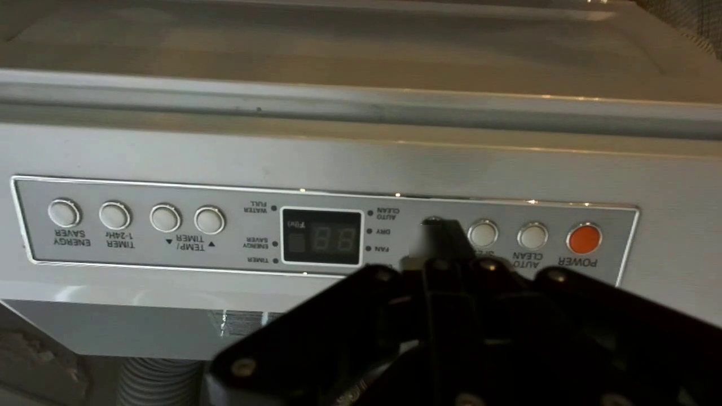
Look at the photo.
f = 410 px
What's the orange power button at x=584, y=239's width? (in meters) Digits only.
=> 0.017
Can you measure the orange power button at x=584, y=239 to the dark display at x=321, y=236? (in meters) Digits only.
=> 0.135
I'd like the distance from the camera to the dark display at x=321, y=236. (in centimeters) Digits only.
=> 21.4
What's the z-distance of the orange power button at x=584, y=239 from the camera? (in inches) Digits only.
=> 8.4
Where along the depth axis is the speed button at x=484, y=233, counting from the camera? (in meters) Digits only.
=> 0.213
